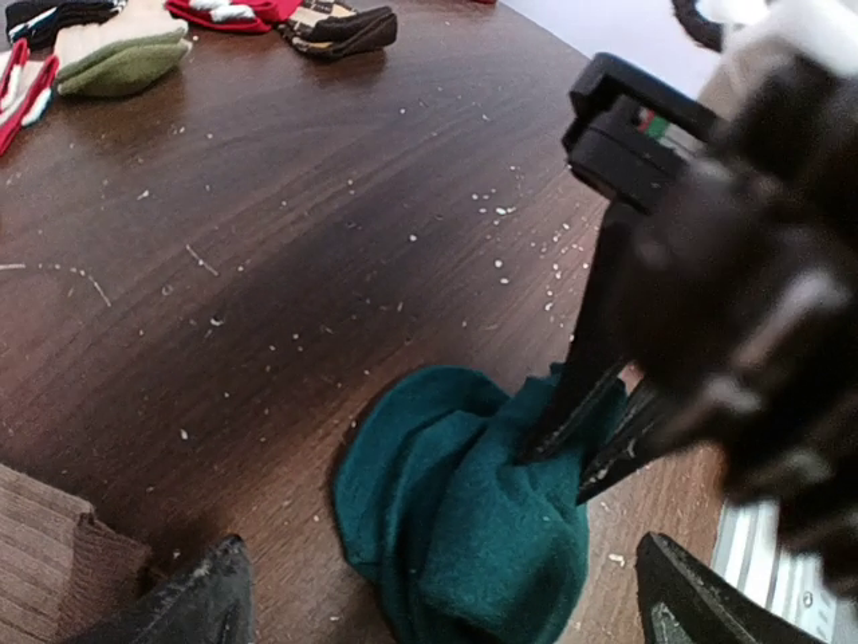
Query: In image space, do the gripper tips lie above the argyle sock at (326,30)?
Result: No.
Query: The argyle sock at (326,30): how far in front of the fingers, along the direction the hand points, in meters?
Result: 0.236 m from the fingertips.
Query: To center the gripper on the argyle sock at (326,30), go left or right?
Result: Should be left.
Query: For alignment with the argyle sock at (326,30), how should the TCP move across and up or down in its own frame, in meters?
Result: Go 0.079 m left and 0.165 m up.
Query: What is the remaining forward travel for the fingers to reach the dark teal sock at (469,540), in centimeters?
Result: Around 0.6 cm forward.
